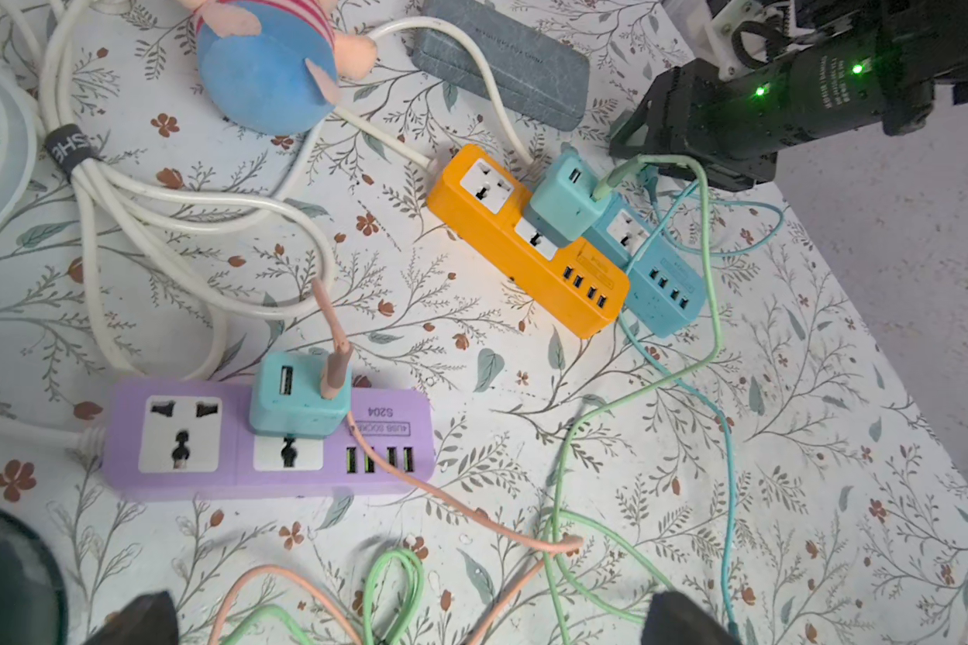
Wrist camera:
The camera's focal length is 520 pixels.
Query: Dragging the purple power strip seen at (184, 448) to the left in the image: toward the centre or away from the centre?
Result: away from the centre
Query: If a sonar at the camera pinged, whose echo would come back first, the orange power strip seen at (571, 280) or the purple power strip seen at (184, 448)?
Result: the purple power strip
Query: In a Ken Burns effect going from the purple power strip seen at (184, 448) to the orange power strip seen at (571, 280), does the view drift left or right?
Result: right
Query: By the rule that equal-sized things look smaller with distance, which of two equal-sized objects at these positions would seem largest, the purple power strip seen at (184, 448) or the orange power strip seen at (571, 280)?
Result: the purple power strip
